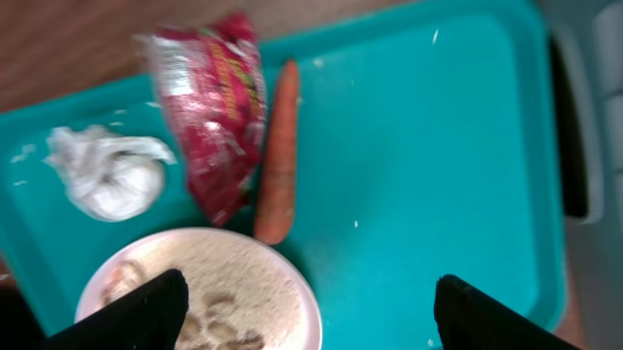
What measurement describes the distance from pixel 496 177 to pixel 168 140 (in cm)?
26.8

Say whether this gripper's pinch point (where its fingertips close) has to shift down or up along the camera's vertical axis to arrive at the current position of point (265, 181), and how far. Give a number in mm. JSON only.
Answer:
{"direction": "up", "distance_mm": 30}

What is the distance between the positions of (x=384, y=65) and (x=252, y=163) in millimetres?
126

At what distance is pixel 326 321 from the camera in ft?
0.912

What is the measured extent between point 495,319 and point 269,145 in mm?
182

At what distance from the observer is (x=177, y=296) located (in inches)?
3.55

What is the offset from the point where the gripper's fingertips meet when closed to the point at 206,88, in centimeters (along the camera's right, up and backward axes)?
(-6.8, 9.1, -11.2)

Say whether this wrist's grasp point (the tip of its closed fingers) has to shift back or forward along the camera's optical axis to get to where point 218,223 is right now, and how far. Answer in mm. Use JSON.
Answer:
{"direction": "forward", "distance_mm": 129}

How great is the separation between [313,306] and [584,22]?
0.270m

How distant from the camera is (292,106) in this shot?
225mm

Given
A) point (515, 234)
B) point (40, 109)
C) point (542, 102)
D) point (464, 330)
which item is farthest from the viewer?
point (515, 234)

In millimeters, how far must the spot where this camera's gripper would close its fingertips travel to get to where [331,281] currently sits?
186

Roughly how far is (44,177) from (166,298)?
23.0 cm

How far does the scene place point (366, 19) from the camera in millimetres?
234

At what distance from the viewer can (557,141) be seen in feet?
0.823

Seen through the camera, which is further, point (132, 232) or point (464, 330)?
point (132, 232)

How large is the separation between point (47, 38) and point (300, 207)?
22.2 cm

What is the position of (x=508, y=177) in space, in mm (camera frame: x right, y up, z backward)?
(167, -1, -266)

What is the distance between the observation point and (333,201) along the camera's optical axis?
25.9cm

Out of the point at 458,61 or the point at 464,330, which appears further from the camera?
the point at 458,61

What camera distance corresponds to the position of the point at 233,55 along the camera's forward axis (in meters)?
0.201

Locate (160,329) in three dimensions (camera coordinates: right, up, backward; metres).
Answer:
(-0.039, -0.039, -0.081)

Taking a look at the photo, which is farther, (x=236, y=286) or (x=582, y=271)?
(x=582, y=271)

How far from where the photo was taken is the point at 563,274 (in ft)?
0.911

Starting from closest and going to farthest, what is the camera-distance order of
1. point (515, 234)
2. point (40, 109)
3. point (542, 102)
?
point (40, 109) < point (542, 102) < point (515, 234)

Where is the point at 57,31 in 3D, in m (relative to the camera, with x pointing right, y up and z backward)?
(-0.182, 0.104, -0.224)

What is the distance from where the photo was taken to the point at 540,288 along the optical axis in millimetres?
285
